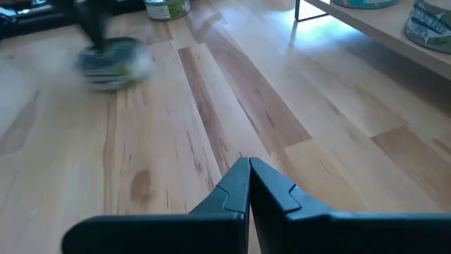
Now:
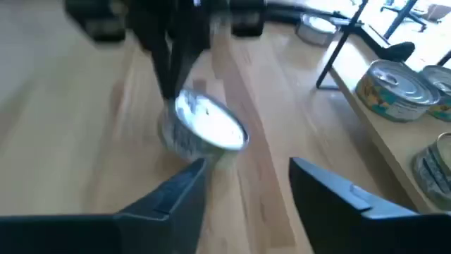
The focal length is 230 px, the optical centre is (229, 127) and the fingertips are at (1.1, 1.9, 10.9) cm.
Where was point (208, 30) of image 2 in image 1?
out of view
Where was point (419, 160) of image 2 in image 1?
[409, 21]
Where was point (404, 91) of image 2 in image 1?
out of view
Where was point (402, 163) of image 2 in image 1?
[397, 34]
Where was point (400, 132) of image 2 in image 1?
[387, 16]
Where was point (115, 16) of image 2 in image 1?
out of view
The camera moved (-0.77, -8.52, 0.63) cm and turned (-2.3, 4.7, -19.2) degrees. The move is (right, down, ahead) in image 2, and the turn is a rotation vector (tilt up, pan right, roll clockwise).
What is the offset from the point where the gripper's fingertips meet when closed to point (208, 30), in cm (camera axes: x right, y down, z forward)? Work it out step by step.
In image 1: out of view, so can't triangulate
Depth by eye ≈ 21.7 cm
Right of the camera = (x - centre x) · depth / focal length = (208 - 229) · 21.7 / 230 = -2.0 cm
Down from the camera = (y - centre y) · depth / focal length = (30 - 127) · 21.7 / 230 = -9.2 cm
Offset = (right, down, depth) - fingertips = (-2.0, -9.2, 21.7) - (1.1, 1.9, 10.9) = (-3.1, -11.1, 10.8) cm
If I closed now, would that point be between the fingertips? no
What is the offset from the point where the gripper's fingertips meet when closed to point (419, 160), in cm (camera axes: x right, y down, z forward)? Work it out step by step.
In image 1: (409, 21)
Lens distortion: small
With the camera's turn undone = (409, 21) rotated by (2.3, -4.7, 19.2) degrees = (407, 76)
Parallax in y = 76 - 160 = -84 px
Pixels from centre = 76 - 127 = -51 px
Depth = (focal length · move down - pixels from centre · move ahead) / parallax = (230 · (-8.52) - (-51) · 0.63) / (-84) = (-1959.6 - (-32.13)) / (-84) = -1927.47 / (-84) = 22.9 cm
Right of the camera ≈ 19.1 cm
Down from the camera ≈ 3.3 cm
Offset = (right, down, depth) - fingertips = (19.1, 3.3, 22.9) - (1.1, 1.9, 10.9) = (18.0, 1.4, 12.0) cm
If I closed now, would that point be between the fingertips? no
